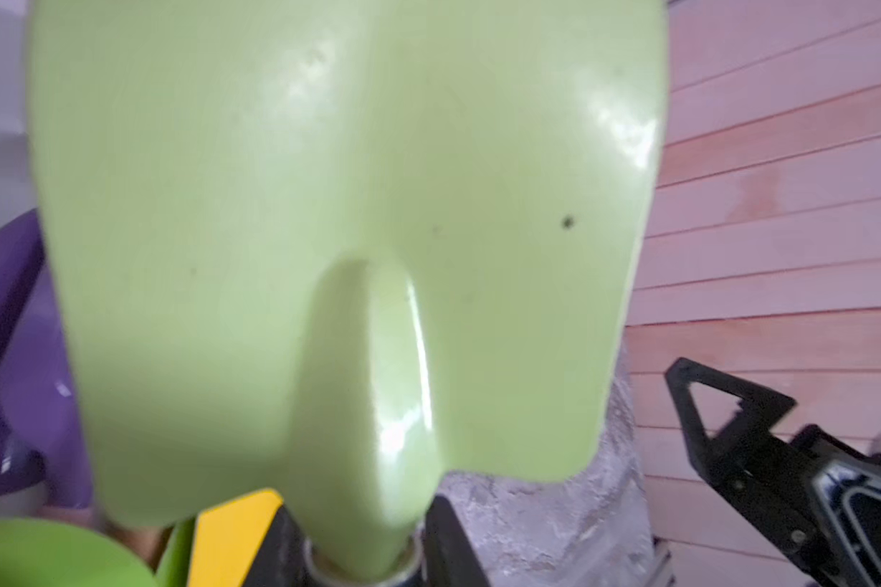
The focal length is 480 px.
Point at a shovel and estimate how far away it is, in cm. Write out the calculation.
Position in the image: (349, 44)
Edges: (39, 194), (650, 194)
Span in pixels = 650 - 39 = 611 px
Actual span ≈ 6.4 cm
Distance = focal length · actual span / span in pixels = 480 · 6.4 / 611 = 5.0 cm
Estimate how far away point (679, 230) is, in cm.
69.4
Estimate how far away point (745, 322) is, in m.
0.641
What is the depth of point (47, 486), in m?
0.160
